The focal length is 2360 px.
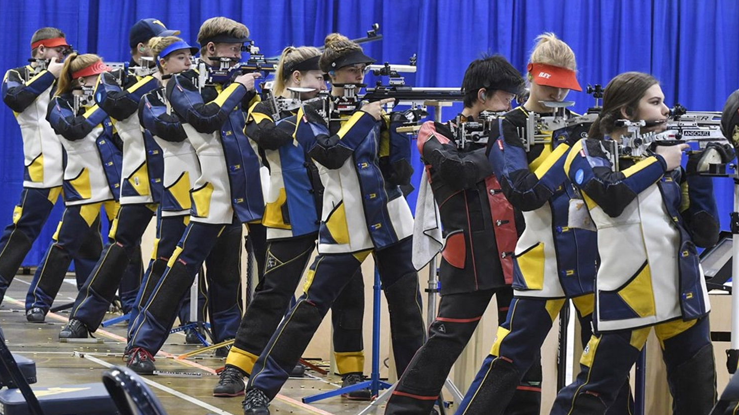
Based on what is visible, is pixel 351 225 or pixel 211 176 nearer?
pixel 351 225

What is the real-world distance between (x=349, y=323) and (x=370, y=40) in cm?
203

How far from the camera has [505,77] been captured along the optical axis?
29.7ft

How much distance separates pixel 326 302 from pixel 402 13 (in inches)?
463

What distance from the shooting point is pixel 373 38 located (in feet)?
41.6

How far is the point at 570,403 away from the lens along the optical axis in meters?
7.72

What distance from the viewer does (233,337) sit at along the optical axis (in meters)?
13.2

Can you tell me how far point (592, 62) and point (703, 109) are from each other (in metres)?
1.13

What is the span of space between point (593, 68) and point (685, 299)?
46.7 feet

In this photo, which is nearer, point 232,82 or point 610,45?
point 232,82

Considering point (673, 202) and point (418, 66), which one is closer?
point (673, 202)

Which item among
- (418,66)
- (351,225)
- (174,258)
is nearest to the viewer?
(351,225)

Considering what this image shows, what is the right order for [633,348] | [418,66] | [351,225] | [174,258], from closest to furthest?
[633,348] < [351,225] < [174,258] < [418,66]

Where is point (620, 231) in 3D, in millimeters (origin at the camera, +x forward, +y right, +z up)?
(7676, 816, -79)

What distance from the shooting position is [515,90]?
9.19 m

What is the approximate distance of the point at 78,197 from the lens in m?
15.2

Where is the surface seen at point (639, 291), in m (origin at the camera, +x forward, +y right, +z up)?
(7.61, 0.87, -0.27)

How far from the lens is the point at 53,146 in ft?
52.4

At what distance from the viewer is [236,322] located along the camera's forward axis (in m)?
13.2

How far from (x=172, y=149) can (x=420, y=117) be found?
295cm

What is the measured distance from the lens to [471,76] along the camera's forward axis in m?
9.14

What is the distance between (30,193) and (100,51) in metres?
5.61

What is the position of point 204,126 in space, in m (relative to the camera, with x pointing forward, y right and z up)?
(11.88, -0.83, 0.41)
